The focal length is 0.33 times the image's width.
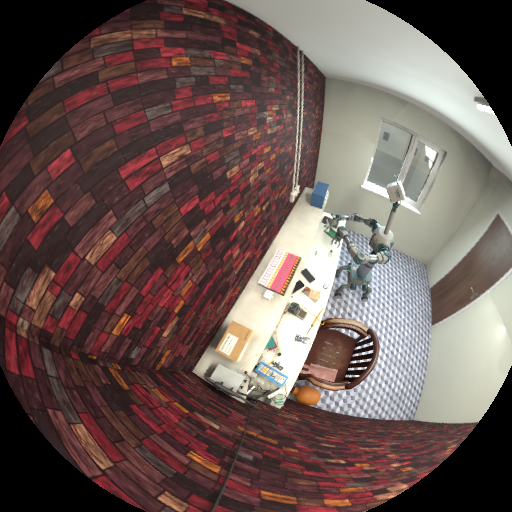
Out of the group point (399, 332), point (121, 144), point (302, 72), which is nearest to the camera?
point (121, 144)

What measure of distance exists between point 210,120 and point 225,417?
997mm

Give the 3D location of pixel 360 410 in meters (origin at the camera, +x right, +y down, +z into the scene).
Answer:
(1.275, 1.885, 1.124)

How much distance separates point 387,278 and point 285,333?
2.229 meters

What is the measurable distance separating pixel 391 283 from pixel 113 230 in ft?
10.549

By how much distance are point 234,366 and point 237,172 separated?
3.287 feet

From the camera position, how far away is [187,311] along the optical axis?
0.612 m

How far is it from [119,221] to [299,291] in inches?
54.58

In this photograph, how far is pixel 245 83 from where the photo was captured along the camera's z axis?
1.210 feet

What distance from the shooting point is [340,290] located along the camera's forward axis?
2.016 meters

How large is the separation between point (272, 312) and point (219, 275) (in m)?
0.472

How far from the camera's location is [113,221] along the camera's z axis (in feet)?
0.822

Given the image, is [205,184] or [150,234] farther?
[205,184]

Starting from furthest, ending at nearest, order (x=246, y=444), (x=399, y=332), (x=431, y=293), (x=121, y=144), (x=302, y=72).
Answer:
(x=431, y=293), (x=399, y=332), (x=302, y=72), (x=246, y=444), (x=121, y=144)

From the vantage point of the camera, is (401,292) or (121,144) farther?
(401,292)

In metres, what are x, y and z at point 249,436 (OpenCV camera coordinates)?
(-0.022, 0.605, 0.326)

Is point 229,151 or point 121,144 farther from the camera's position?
point 229,151

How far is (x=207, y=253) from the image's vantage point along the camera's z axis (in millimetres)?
616

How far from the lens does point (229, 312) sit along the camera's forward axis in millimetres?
1055

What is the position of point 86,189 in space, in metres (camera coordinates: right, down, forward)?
(-0.301, -0.118, 0.171)

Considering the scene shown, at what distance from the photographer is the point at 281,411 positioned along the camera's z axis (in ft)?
2.566

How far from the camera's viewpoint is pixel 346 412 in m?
1.155

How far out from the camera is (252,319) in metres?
1.011
